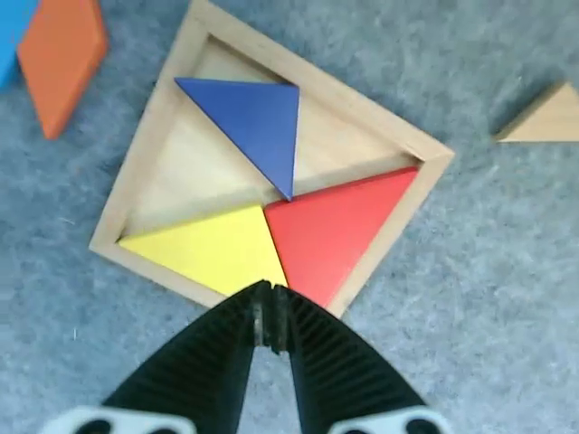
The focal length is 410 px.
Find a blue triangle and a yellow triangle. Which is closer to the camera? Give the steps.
Blue triangle: at (256, 113), depth ≈ 16.5 cm
Yellow triangle: at (226, 252), depth ≈ 18.7 cm
Compare the depths: 16.5 < 18.7
Answer: blue triangle
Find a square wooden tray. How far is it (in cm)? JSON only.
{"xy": [184, 172], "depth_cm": 18.2}
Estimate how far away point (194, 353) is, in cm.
9.3
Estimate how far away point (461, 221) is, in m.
0.19
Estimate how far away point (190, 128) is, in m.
0.17
